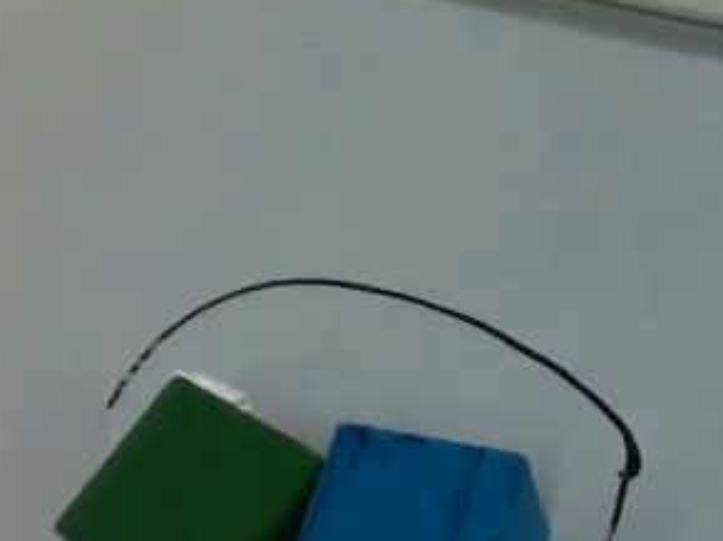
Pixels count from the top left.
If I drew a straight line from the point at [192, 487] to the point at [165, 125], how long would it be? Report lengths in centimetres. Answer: 16.4
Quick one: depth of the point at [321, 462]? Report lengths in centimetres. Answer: 36.6
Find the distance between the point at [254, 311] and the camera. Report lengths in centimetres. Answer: 45.4
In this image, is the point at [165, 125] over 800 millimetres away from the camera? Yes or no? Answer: No.
